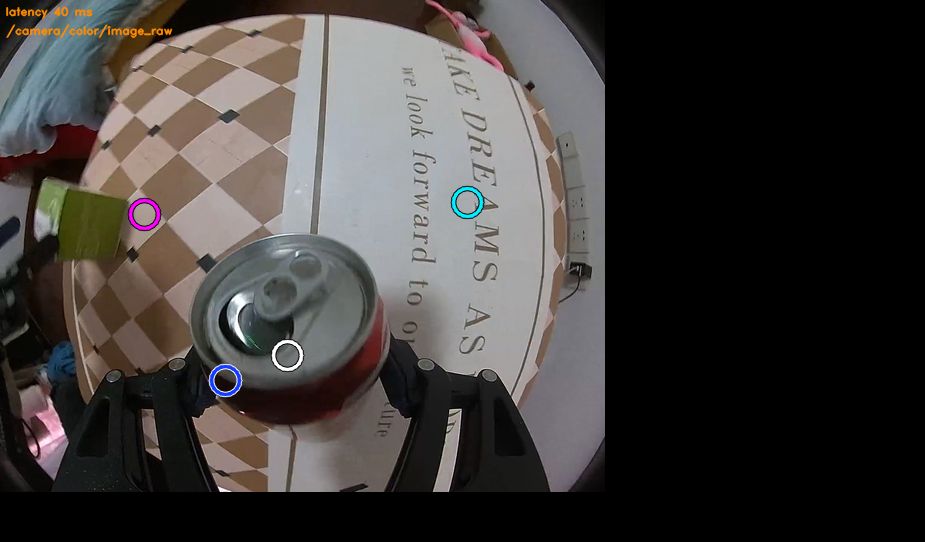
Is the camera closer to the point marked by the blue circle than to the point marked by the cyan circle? Yes
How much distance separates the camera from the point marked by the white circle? Around 6.1 centimeters
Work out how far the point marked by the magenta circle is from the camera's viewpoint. Around 16.5 centimeters
